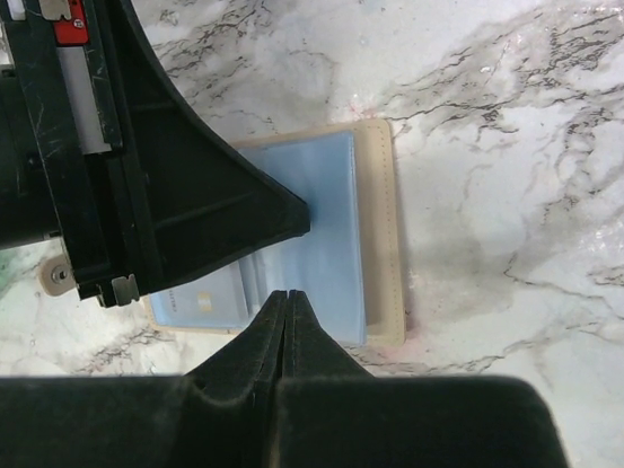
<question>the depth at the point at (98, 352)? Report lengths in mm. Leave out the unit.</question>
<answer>300</answer>
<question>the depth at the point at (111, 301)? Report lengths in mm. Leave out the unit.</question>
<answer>134</answer>
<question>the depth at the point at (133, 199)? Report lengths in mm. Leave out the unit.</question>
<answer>141</answer>
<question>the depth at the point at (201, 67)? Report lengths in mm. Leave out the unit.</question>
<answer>221</answer>
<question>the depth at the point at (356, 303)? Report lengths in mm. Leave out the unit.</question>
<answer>209</answer>
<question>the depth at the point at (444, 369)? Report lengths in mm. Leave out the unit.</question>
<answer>211</answer>
